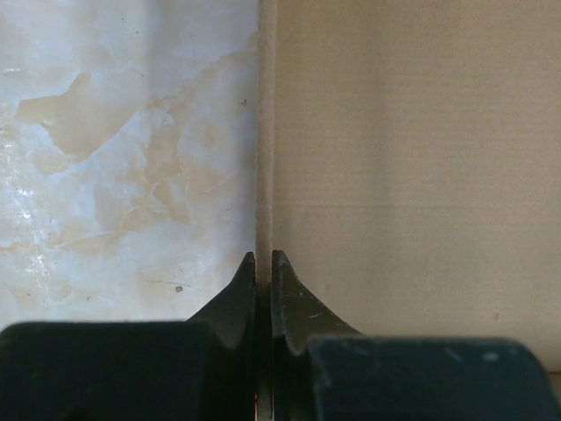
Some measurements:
[request] How much deeper does the spot at (541, 225) sit in the image than the spot at (74, 68)? Use cm.
[reply] 4.1
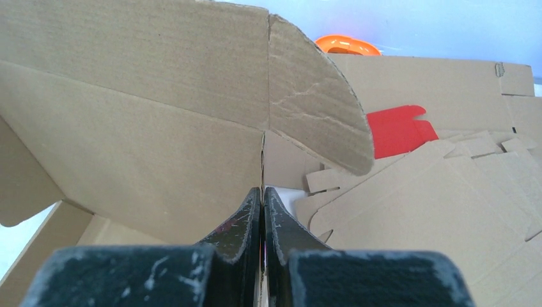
[request] How much deeper does the spot at (361, 28) sit in the image than the spot at (282, 169)? Use cm.
[reply] 8.7
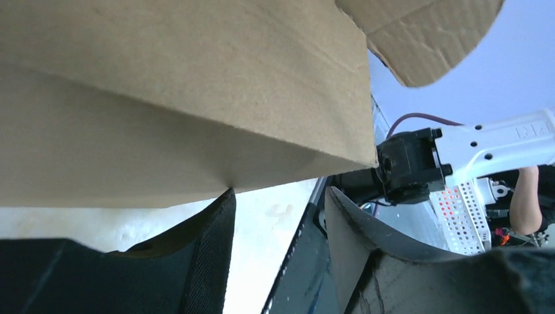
[request] How much deeper does the spot at (276, 12) sit in the image than the spot at (114, 261)? Use cm.
[reply] 5.0
